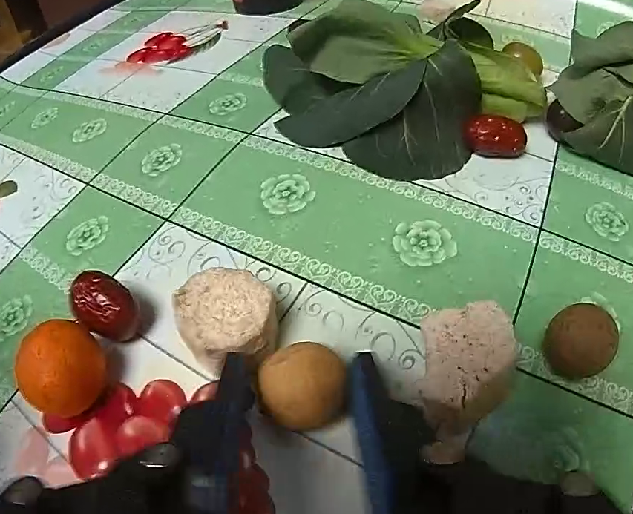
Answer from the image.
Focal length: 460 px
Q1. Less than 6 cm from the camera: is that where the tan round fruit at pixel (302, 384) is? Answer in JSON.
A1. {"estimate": false}

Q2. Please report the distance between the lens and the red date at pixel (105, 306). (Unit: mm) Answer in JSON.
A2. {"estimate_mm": 134}

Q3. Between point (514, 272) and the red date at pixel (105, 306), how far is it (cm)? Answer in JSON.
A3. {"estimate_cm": 13.7}

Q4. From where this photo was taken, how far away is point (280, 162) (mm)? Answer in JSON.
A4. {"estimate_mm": 196}

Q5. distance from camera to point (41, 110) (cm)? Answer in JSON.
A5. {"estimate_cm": 26.4}

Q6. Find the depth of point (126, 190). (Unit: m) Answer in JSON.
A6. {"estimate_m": 0.196}

